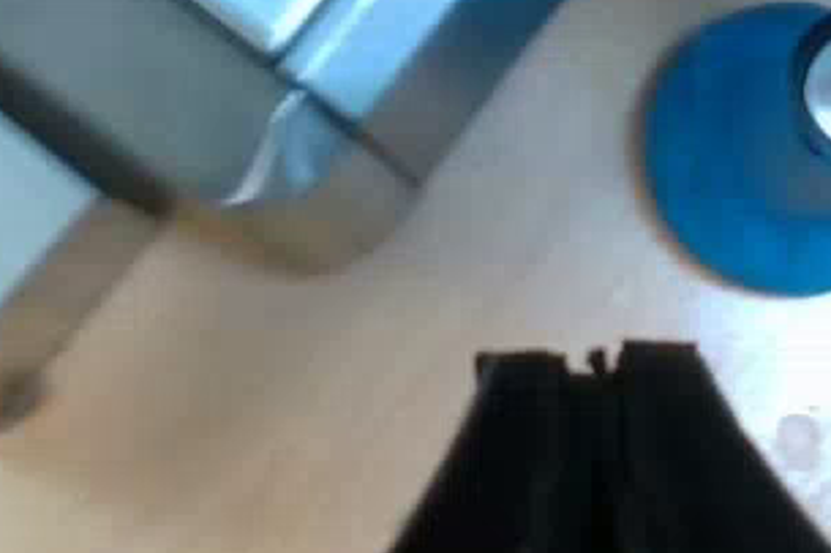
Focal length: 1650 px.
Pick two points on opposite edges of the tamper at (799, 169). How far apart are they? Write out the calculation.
Actual span ≈ 4.9 cm
Opposite edges: (799, 4), (799, 298)
Span in pixels = 298 − 4 = 294 px
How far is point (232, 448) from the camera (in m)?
0.272
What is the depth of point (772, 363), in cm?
27.9
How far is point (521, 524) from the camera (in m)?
0.090
